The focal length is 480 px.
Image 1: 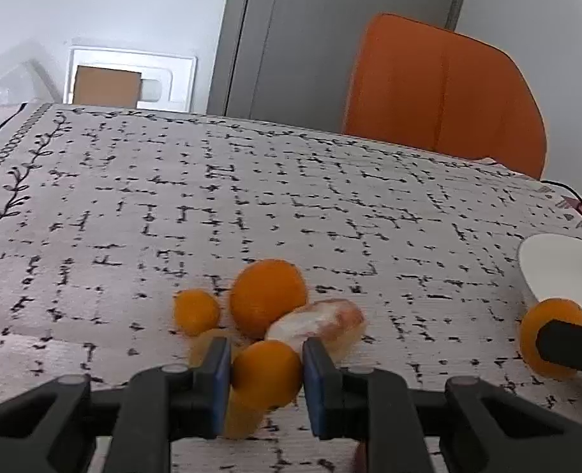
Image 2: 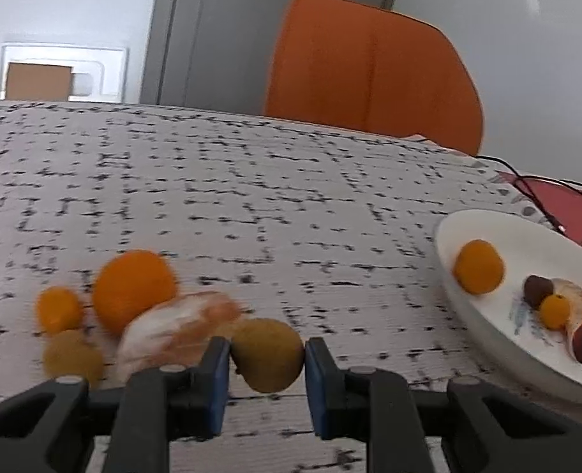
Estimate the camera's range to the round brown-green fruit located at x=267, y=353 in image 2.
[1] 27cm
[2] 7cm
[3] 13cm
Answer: 3
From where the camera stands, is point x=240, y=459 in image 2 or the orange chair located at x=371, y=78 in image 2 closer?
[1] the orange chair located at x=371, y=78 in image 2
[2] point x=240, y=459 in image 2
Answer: 2
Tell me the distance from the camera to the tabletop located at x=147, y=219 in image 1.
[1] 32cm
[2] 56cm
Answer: 1
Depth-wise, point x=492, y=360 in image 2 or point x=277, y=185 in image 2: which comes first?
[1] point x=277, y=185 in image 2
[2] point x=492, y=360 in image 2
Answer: 2
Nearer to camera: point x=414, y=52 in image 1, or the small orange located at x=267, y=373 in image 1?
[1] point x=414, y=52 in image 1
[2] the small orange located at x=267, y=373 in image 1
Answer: 2
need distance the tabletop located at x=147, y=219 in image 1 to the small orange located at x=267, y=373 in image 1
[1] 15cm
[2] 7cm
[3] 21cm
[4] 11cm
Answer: 3
